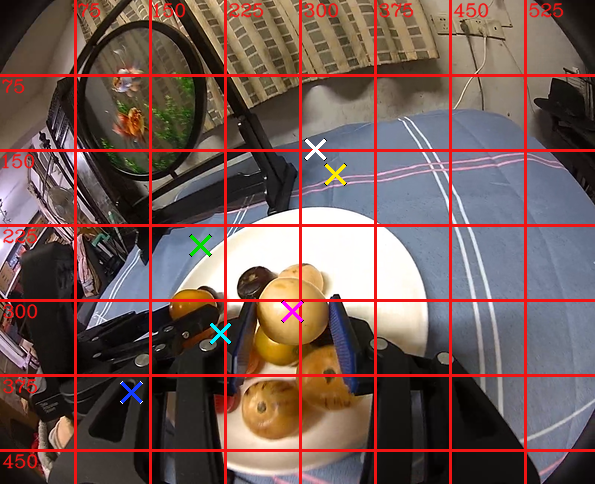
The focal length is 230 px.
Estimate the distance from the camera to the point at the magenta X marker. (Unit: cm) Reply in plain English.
Roughly 10.6 cm from the viewpoint.
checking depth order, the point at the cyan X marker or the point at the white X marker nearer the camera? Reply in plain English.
The closer one is the point at the cyan X marker.
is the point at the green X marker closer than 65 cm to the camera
yes
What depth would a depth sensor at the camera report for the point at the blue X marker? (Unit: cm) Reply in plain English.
Depth: 4.8 cm.
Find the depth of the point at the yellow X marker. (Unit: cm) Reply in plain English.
That's 31.7 cm.
